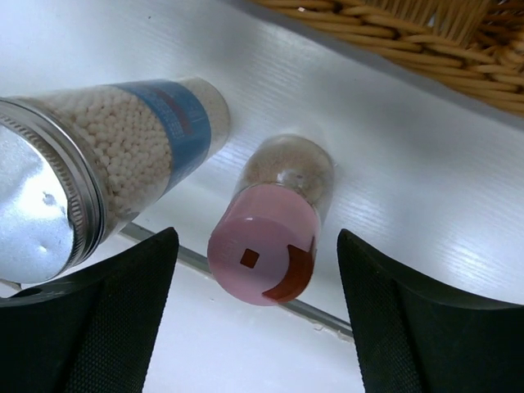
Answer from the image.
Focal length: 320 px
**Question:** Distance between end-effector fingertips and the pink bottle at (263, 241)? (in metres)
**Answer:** about 0.018 m

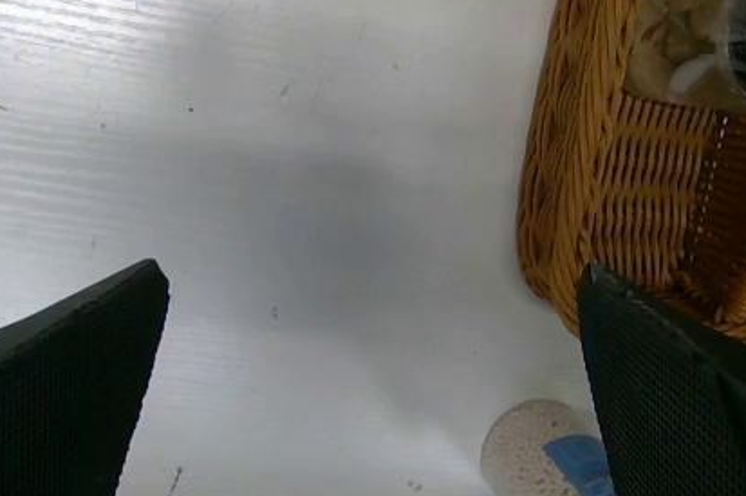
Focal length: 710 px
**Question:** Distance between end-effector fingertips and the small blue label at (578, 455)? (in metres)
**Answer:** about 0.222 m

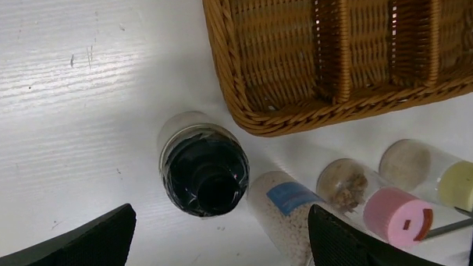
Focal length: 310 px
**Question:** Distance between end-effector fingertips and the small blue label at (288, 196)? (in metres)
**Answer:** about 0.132 m

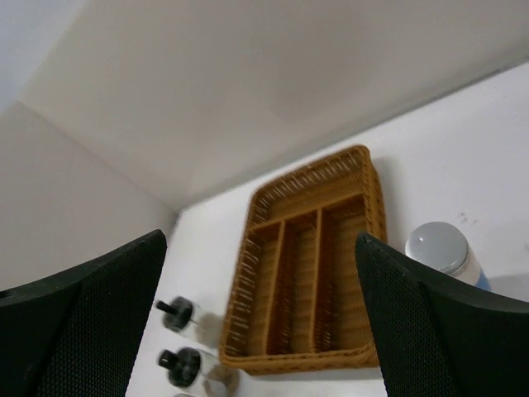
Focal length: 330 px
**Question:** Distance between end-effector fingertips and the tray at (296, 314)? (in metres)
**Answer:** about 0.443 m

